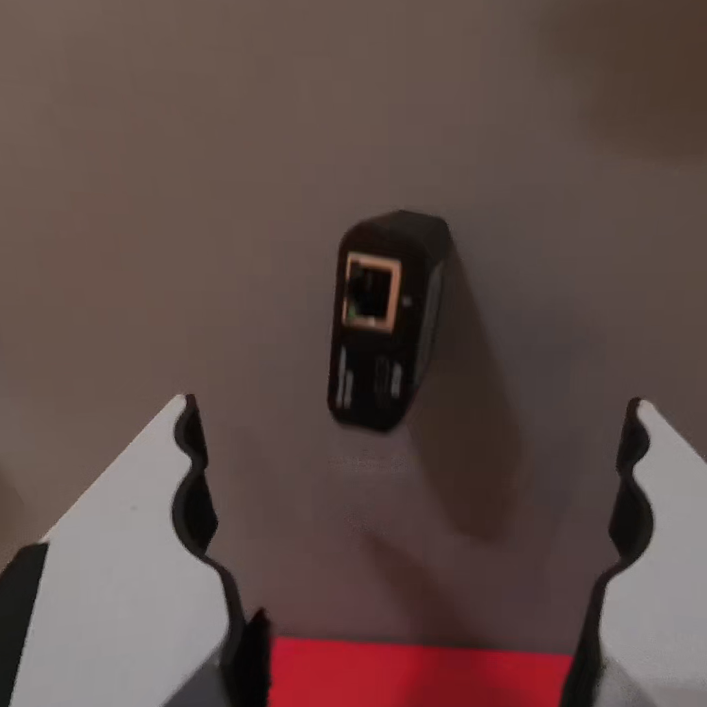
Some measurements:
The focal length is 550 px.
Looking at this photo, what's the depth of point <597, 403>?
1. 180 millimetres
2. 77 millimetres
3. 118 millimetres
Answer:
1.
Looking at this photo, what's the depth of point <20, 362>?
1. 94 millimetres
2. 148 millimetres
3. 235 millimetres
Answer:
3.
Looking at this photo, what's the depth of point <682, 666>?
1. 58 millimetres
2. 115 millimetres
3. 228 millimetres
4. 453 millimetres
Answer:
1.
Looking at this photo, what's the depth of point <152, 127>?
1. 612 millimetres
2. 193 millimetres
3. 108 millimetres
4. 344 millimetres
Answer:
2.
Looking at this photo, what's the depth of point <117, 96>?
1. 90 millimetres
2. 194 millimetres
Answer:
2.
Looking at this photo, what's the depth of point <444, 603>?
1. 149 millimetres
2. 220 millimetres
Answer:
2.
